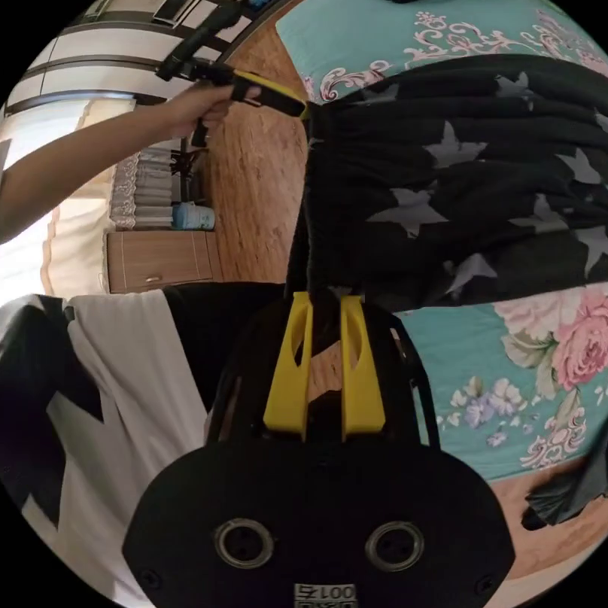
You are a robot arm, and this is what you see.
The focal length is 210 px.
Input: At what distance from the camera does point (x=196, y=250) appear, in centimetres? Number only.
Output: 152.3
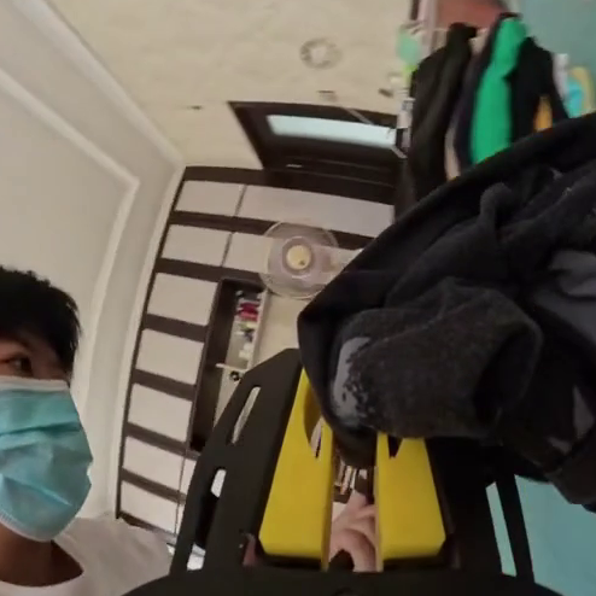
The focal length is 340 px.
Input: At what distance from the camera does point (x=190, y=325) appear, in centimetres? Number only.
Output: 329.9
